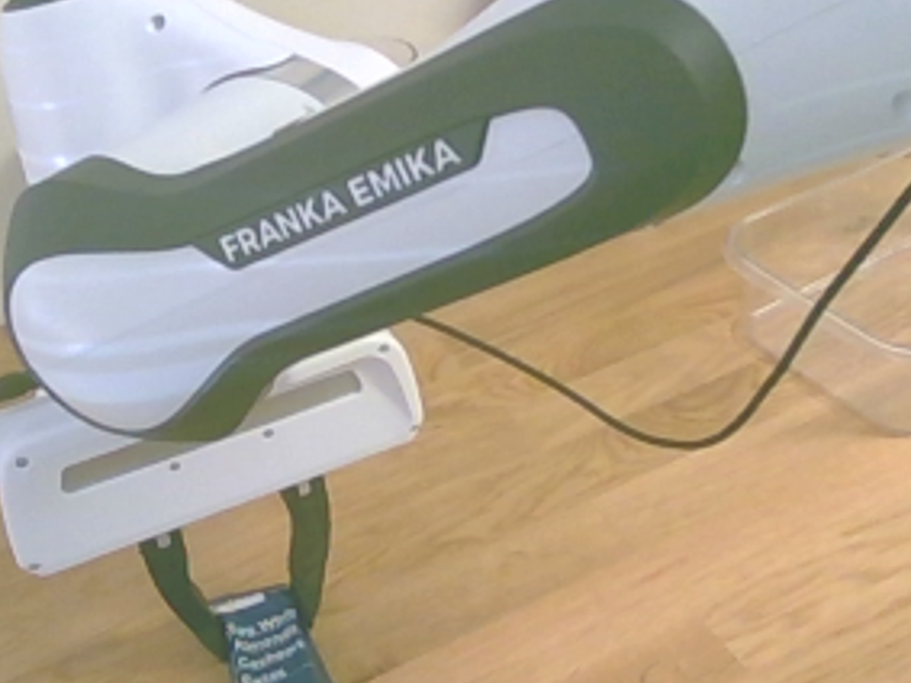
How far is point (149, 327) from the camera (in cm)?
37.5
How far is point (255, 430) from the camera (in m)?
0.585
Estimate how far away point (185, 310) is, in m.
0.370
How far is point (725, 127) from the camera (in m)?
0.301
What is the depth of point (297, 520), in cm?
62.7
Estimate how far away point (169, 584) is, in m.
0.611
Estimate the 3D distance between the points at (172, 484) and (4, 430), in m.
0.077
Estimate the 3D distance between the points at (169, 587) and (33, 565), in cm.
7.0
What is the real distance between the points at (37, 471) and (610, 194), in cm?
33.6
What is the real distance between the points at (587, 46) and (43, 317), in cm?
19.2
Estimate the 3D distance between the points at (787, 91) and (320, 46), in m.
0.215
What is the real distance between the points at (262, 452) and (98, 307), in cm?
22.3
